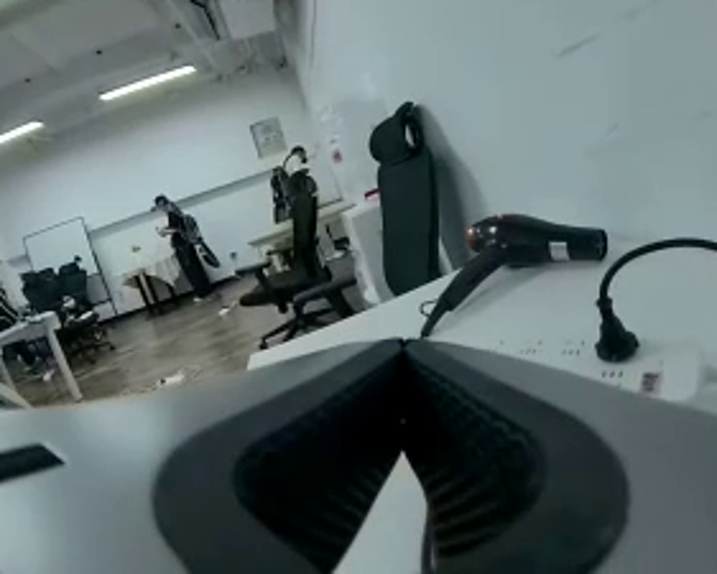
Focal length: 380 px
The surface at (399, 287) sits 1.4 meters from the camera.
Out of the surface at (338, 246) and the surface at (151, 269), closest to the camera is the surface at (338, 246).
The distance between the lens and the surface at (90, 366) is 3.9 meters.
